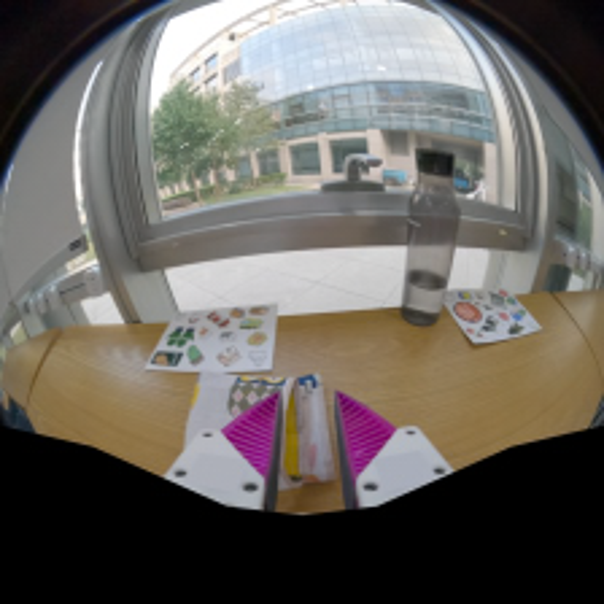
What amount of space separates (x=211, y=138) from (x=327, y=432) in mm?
477

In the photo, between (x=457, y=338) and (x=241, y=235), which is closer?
(x=457, y=338)

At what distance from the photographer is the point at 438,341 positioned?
29.5 centimetres

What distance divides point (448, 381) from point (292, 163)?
0.407m

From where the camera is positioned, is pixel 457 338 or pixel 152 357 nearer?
pixel 457 338

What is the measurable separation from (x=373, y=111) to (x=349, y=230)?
232mm

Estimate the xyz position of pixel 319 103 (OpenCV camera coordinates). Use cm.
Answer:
(2.9, -33.6, 29.3)

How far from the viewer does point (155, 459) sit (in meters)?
0.177

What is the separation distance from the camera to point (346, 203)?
36.6 centimetres

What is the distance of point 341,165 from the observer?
1.158ft

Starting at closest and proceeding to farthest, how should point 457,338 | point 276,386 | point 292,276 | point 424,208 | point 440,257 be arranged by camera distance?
point 276,386 < point 424,208 < point 440,257 < point 457,338 < point 292,276

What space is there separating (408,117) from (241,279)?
1.967 meters

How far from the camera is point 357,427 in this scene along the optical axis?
0.107 meters

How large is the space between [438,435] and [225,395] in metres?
0.224

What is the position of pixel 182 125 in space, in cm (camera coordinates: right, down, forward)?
(-22.9, -33.4, 30.3)

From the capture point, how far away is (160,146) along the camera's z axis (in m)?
0.322

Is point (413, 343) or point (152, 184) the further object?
point (152, 184)

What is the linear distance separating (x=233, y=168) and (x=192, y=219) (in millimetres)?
118

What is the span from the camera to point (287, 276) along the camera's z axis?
218.9 cm

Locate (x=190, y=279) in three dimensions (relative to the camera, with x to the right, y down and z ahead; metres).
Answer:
(-1.041, -0.206, 2.010)

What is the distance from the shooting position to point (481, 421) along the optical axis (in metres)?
0.176

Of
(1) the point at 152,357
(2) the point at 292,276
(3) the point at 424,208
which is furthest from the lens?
(2) the point at 292,276

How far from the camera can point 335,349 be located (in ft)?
1.022
